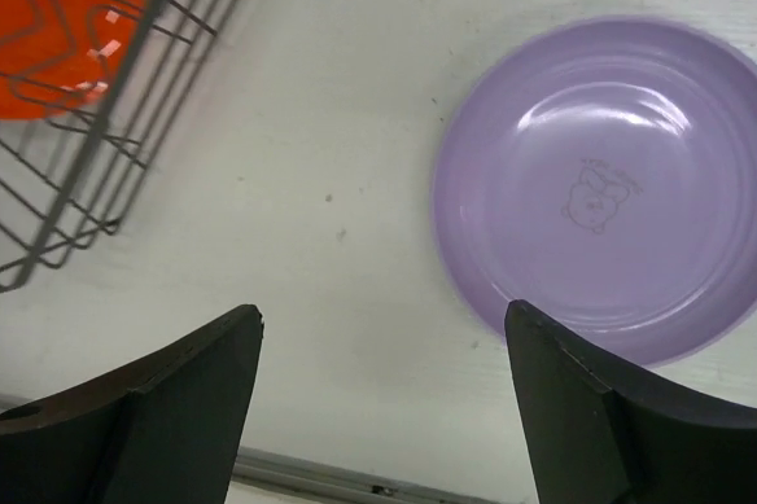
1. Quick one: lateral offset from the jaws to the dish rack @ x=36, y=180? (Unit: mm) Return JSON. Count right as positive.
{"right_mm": -292}
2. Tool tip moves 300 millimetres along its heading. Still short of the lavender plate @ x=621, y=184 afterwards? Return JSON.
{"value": false}
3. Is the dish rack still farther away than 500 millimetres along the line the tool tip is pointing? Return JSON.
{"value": false}
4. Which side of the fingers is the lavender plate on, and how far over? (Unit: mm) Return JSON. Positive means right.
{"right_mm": 137}
